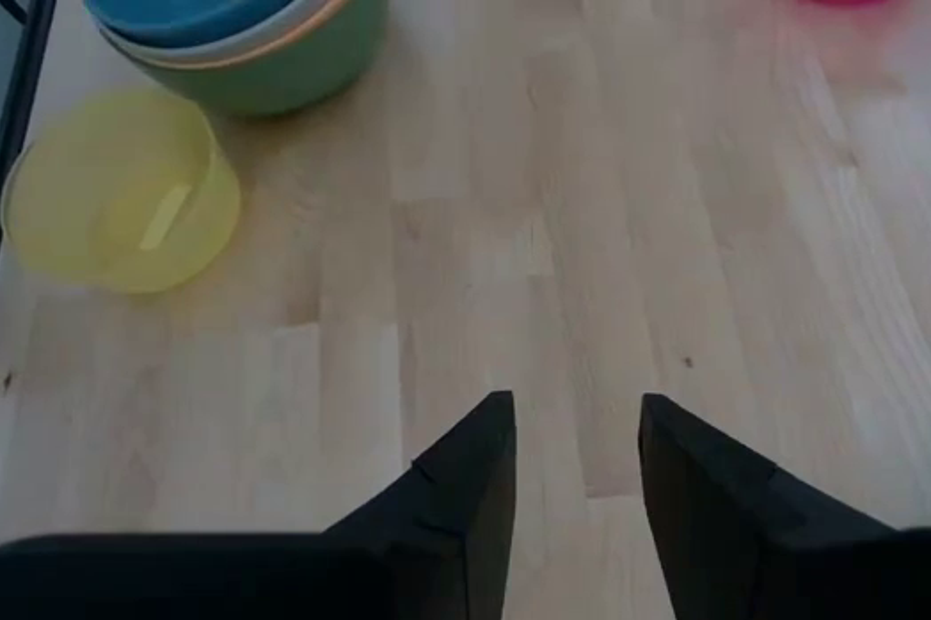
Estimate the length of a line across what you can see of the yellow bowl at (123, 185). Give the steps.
True size: about 11.5 cm
Edges: (73, 112), (161, 288)
Size in pixels = sqrt((161 - 73)^2 + (288 - 112)^2) = 197 px
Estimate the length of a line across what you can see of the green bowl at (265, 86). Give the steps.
True size: about 11.7 cm
Edges: (170, 87), (381, 39)
Size in pixels = sqrt((381 - 170)^2 + (87 - 39)^2) = 216 px
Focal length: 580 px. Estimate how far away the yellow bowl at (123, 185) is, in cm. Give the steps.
Depth = focal length * true size / size in pixels = 580 * 11.5 / 197 = 33.9 cm
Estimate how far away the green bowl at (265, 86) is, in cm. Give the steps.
Depth = focal length * true size / size in pixels = 580 * 11.7 / 216 = 31.4 cm
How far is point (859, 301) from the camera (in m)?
0.291
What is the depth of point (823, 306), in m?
0.292
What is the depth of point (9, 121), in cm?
38.0
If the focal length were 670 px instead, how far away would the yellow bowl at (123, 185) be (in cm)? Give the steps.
Depth = focal length * true size / size in pixels = 670 * 11.5 / 197 = 39.1 cm
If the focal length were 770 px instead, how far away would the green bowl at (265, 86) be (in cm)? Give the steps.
Depth = focal length * true size / size in pixels = 770 * 11.7 / 216 = 41.7 cm
